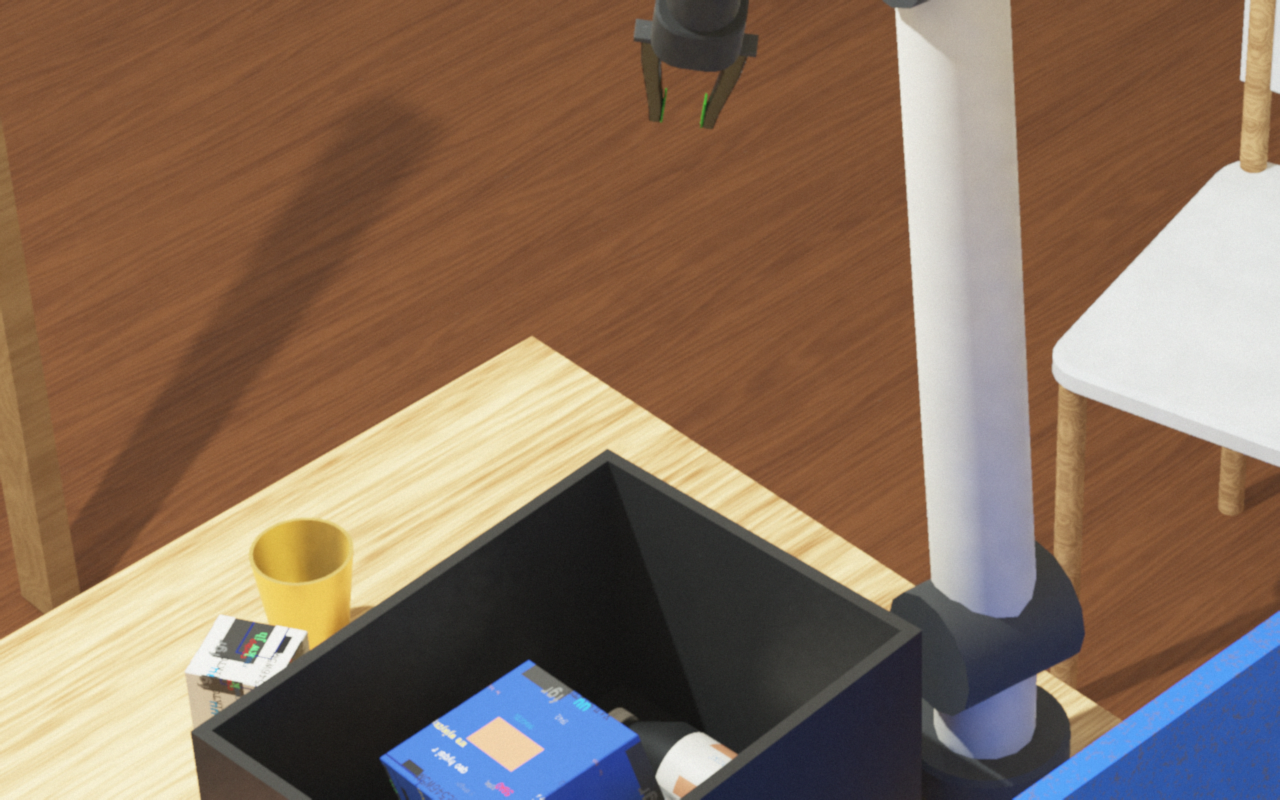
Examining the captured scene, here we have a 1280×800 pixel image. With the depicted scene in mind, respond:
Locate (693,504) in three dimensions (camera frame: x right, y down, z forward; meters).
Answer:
(0.038, 0.074, 2.867)

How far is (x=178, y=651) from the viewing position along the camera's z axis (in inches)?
121.97

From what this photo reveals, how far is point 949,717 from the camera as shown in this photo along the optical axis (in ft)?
9.544

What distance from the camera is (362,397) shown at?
468.8 cm

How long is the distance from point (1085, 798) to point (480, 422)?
1.038m

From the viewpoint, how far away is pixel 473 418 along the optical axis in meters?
3.310

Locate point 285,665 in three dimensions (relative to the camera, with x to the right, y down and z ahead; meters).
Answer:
(-0.253, 0.189, 2.877)

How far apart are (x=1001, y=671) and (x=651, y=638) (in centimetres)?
28.3

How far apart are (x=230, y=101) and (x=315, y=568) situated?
7.128ft

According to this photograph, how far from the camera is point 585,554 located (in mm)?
2939

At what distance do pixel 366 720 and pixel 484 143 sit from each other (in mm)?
2326

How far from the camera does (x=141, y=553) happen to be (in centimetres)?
448.3

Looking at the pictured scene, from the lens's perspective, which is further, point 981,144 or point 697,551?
point 697,551

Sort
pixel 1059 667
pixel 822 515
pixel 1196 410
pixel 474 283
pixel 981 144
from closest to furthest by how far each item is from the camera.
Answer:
1. pixel 981 144
2. pixel 1196 410
3. pixel 1059 667
4. pixel 822 515
5. pixel 474 283

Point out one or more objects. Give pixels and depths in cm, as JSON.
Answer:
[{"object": "cup", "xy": [304, 575], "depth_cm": 309.4}]

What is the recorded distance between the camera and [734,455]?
4576 mm

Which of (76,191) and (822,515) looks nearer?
(822,515)

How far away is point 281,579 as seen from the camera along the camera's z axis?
308.7cm
